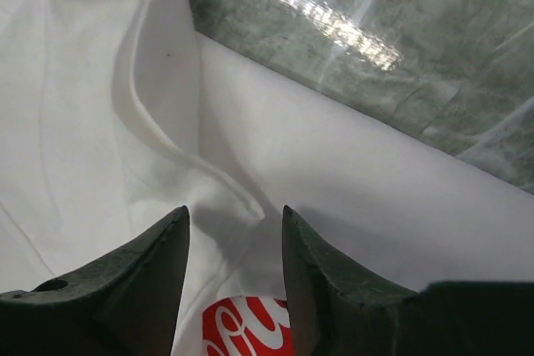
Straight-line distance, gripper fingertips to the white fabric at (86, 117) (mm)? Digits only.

92

